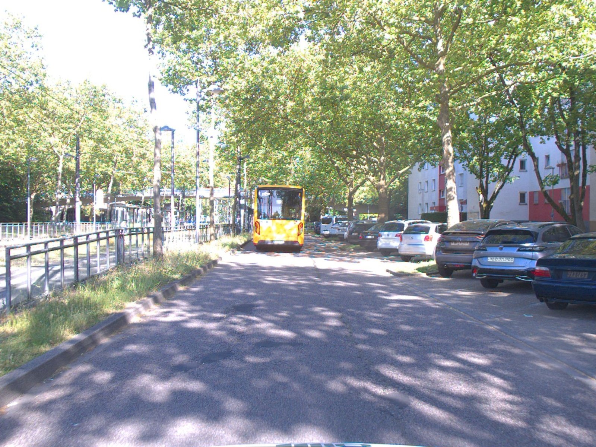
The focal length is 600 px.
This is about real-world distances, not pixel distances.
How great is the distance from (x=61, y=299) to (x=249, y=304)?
341 centimetres

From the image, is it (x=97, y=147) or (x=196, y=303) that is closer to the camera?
(x=196, y=303)

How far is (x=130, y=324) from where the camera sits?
28.4 feet

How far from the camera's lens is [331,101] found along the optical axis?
29263mm

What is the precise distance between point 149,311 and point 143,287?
1.14 m

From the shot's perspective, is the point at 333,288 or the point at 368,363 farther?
the point at 333,288

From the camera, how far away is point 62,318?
25.0 ft

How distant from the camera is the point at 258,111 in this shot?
33987 millimetres

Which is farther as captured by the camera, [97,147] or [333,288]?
[97,147]

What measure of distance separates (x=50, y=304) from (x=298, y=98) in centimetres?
2625

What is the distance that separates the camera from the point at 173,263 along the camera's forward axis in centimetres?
1557

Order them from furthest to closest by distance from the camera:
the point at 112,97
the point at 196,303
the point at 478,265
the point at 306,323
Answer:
the point at 112,97 → the point at 478,265 → the point at 196,303 → the point at 306,323

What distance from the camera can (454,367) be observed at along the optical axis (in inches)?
259

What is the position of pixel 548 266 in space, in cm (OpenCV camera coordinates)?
(422, 68, 1017)

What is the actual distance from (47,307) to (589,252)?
28.1 ft

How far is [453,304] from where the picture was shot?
11513 mm

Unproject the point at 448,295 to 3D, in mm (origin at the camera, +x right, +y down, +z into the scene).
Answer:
(3136, 1429, 12595)

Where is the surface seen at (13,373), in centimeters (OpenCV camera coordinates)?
(-250, 126, 528)

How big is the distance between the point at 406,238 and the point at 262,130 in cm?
1524

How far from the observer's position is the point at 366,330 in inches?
337

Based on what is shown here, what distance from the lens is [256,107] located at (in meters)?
31.4

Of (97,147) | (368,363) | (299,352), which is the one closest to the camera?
(368,363)

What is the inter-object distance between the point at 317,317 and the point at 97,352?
388 cm
